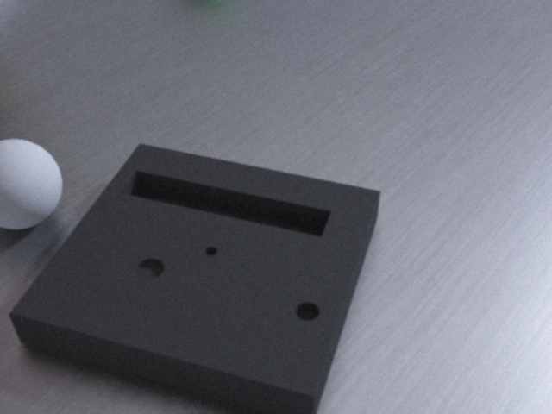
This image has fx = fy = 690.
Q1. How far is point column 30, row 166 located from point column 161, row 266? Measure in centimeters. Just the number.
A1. 8

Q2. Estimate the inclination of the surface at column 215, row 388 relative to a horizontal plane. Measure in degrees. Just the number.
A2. 90

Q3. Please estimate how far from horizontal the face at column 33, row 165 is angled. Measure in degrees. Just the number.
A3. 43

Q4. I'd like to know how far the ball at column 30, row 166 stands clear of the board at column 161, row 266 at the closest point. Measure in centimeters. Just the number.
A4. 2

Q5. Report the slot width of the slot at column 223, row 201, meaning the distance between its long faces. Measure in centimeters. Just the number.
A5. 2

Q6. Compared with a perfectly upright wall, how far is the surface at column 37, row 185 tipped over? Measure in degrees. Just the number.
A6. 25

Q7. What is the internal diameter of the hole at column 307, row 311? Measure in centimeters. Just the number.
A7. 1

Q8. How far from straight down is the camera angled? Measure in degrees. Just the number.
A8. 48

